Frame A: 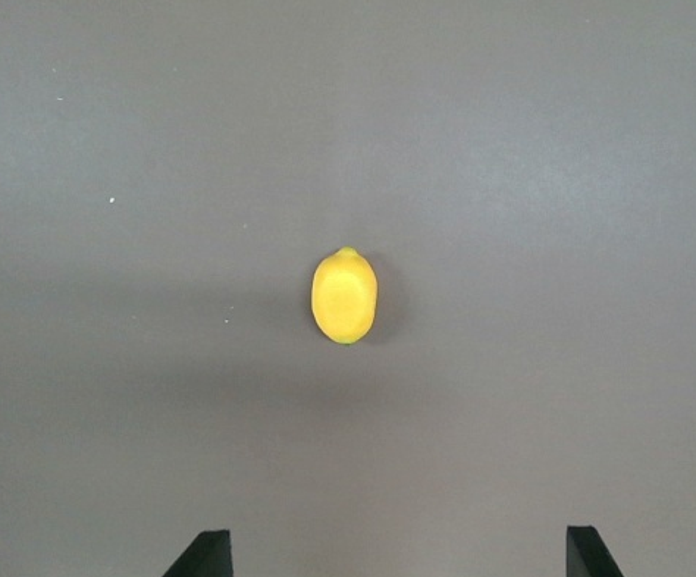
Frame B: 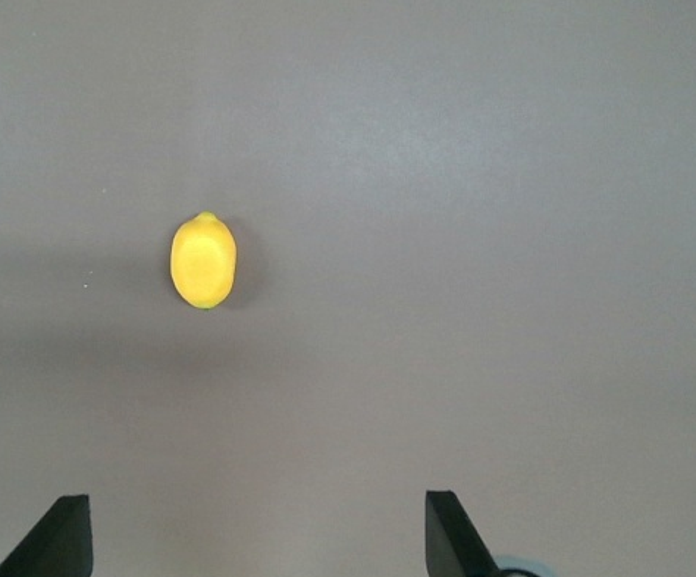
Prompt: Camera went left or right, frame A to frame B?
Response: right

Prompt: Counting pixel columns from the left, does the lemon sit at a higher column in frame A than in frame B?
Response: yes

